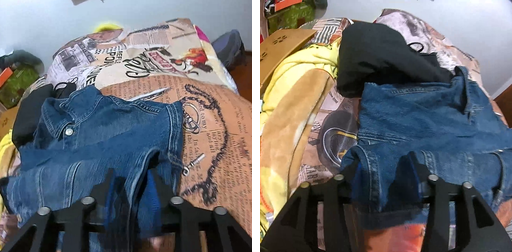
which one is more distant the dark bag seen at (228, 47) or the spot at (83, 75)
the dark bag seen at (228, 47)
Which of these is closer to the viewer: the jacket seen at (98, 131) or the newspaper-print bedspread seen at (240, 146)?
The nearer one is the newspaper-print bedspread.
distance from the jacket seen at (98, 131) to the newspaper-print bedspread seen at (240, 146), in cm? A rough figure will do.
About 26 centimetres apart.
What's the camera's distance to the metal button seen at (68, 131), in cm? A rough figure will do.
I'd estimate 32 centimetres.
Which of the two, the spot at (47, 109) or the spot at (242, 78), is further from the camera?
Probably the spot at (242, 78).
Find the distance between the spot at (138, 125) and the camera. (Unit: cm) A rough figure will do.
Looks like 22 centimetres.
